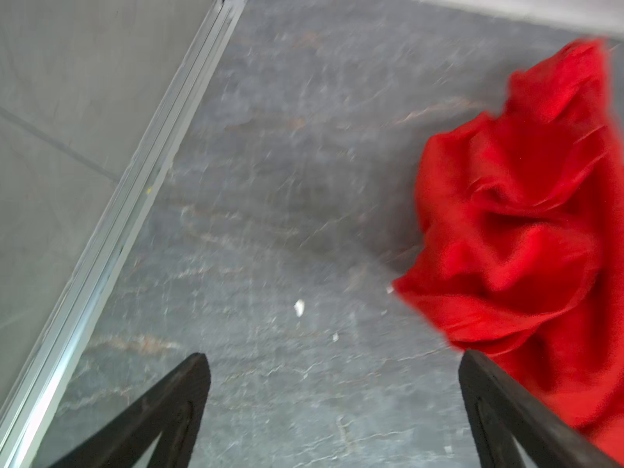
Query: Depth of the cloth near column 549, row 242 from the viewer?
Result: Around 4.8 in.
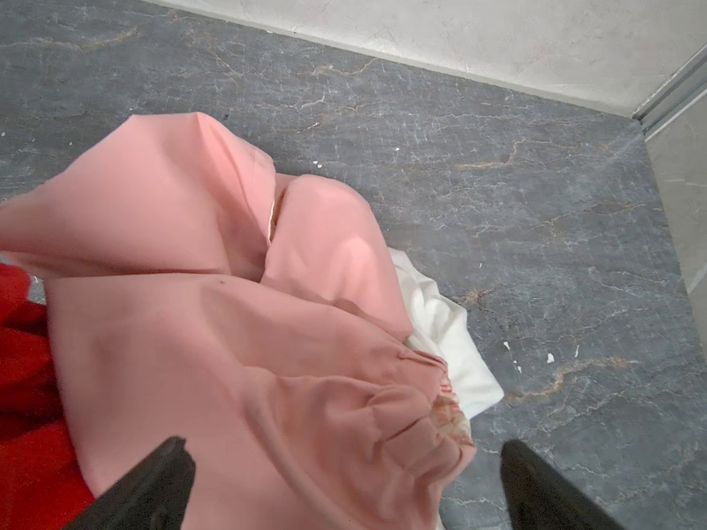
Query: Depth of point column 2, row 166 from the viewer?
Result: Around 13.4 in.
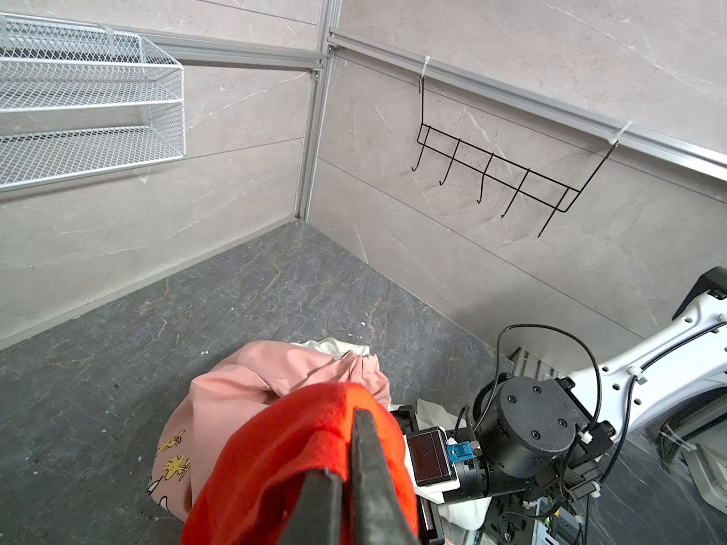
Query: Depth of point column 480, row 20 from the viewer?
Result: Around 22.1 in.
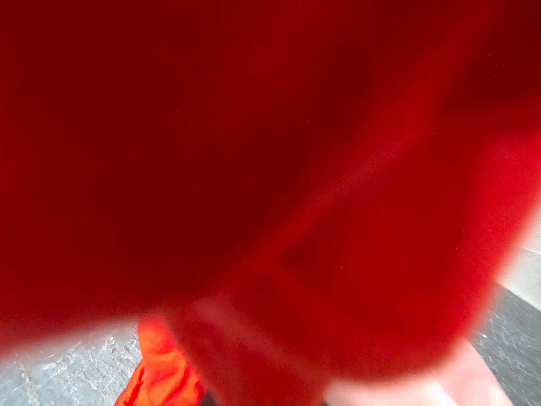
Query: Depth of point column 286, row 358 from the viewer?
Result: Around 3.0 in.
